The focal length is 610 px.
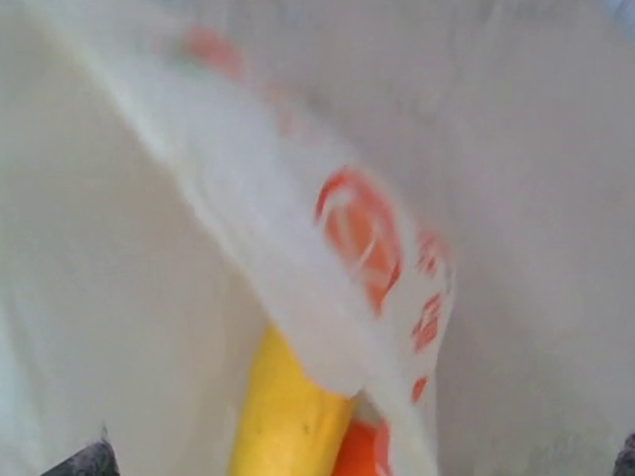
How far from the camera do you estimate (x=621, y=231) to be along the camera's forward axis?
48.3 cm

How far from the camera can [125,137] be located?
0.49 meters

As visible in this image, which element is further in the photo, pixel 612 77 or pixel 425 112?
pixel 612 77

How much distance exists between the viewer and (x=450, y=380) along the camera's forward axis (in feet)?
1.32

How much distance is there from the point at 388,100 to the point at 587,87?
0.651 ft

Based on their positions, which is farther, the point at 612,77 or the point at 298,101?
the point at 612,77

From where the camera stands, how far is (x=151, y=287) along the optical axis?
424 millimetres

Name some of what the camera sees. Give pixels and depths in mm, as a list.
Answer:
- yellow banana (282,427): 266 mm

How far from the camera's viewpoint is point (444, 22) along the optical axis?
60.5 cm

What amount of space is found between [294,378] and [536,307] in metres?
0.24

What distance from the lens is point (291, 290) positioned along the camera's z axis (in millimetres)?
165

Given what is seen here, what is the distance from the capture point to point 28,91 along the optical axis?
51.0 centimetres

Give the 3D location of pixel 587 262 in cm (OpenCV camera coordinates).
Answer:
(21.0, 1.9, 46.3)

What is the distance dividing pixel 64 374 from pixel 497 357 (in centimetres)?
28.3

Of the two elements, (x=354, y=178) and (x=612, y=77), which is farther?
(x=612, y=77)

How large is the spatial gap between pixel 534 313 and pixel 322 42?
31.0cm

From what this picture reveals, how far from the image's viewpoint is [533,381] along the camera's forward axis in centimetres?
40.5

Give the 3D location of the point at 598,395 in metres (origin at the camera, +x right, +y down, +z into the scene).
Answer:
(0.193, 0.108, 0.403)
